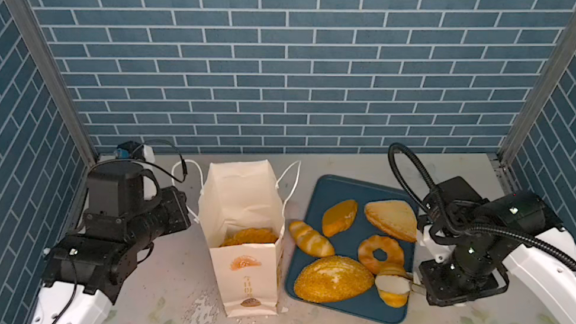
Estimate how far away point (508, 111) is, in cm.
117.4
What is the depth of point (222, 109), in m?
1.17
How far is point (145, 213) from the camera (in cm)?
60.9
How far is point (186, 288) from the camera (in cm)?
98.2
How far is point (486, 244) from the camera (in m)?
0.51
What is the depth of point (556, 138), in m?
1.07
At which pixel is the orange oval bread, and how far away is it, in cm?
(339, 217), 104.5 cm
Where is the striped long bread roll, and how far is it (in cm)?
(308, 237), 101.8 cm
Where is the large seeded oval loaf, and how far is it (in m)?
(326, 279), 0.930 m
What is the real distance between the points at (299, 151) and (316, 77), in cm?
24.5
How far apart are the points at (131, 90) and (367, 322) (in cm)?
81.1
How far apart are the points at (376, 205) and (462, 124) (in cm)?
36.6
